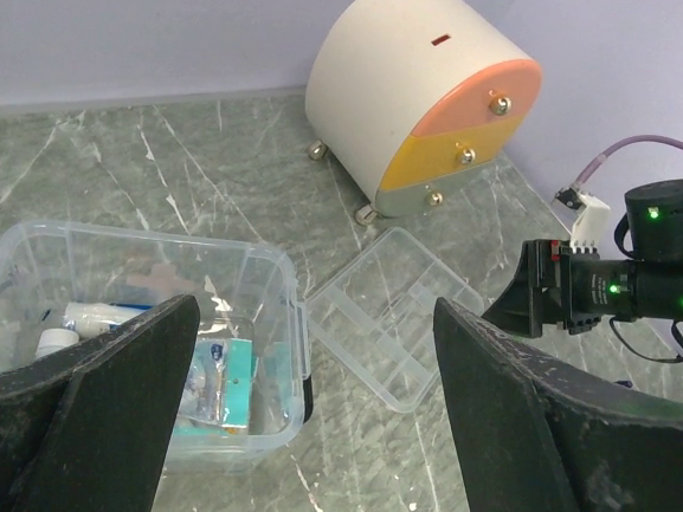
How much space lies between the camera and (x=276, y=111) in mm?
692

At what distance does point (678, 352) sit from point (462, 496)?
0.47 m

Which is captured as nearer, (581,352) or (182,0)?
(182,0)

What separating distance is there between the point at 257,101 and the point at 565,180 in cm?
55.3

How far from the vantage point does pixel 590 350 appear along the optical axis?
0.64m

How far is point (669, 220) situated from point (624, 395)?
398 mm

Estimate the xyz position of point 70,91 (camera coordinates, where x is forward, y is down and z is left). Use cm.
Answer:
(56.1, -20.4, 33.6)

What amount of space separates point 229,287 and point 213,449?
0.17 meters

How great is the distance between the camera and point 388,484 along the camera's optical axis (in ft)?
1.44

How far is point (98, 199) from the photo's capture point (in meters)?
0.50

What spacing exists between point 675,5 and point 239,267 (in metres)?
0.70

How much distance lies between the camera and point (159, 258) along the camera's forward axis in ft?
1.25

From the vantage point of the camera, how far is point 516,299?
501 millimetres

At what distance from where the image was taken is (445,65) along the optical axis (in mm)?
455

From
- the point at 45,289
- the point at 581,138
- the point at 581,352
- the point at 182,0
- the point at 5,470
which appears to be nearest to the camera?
the point at 5,470

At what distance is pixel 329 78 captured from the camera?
53.5 centimetres

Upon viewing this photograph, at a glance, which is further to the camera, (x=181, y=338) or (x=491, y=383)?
(x=181, y=338)

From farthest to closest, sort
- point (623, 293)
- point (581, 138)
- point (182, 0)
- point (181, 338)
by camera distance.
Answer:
point (581, 138) → point (182, 0) → point (623, 293) → point (181, 338)

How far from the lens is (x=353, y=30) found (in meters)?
0.50

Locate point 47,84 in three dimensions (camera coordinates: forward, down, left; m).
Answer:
(0.544, -0.206, 0.353)

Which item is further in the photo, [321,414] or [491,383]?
[321,414]

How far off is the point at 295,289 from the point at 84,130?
0.36 metres

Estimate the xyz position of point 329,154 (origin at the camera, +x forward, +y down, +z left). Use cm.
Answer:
(68.0, -14.9, 1.8)
